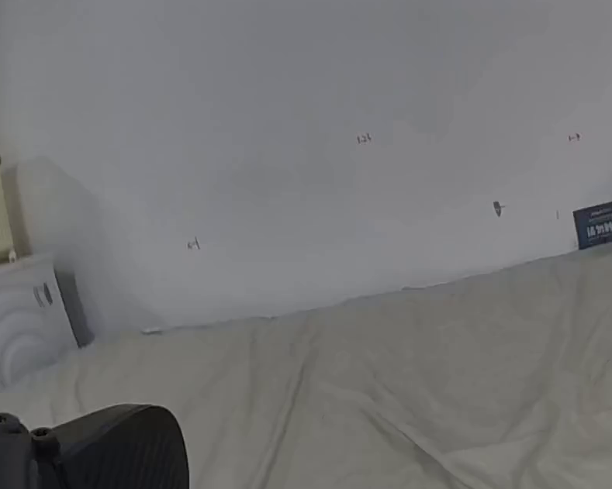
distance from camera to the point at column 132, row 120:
4.9 feet
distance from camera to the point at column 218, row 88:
4.5 feet
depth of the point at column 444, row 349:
2.5 feet
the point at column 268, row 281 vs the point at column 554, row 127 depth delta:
1.1 feet
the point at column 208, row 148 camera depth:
4.6 feet
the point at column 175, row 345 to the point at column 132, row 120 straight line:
2.6 feet
